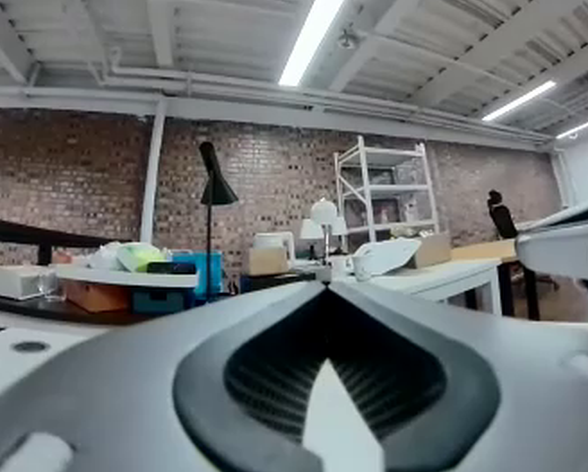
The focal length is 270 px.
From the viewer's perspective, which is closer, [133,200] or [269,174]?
[133,200]

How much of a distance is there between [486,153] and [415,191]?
8.794ft

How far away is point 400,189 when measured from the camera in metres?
2.86

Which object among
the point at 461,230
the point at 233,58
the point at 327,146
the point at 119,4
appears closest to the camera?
the point at 119,4

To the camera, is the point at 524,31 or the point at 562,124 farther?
the point at 562,124

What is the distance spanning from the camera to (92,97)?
244.5cm

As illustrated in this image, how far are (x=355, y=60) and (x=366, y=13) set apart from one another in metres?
0.49

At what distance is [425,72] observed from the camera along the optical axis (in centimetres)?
286.0

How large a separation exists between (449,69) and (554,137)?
392.0cm

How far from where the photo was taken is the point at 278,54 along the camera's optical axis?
8.367 feet

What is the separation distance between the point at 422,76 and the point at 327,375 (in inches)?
150.98

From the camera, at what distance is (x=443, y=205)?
151.95 inches

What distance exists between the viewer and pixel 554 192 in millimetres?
5025

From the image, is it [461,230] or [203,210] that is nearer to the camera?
[203,210]

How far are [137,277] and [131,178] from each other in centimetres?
247.0

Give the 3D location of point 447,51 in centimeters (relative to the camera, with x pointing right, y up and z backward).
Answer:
(186.5, 212.0, -243.8)

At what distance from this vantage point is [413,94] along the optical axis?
341.9 cm

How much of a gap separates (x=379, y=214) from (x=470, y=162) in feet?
7.96

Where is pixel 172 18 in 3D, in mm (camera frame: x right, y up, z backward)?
(-1183, 1884, -1861)

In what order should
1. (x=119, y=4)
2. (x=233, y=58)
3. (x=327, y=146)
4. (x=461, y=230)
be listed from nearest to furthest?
(x=119, y=4) → (x=233, y=58) → (x=327, y=146) → (x=461, y=230)

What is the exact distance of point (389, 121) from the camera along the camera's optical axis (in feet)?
11.79

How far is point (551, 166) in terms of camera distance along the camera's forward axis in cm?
506.3

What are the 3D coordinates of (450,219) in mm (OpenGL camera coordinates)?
(2414, 144, -3883)
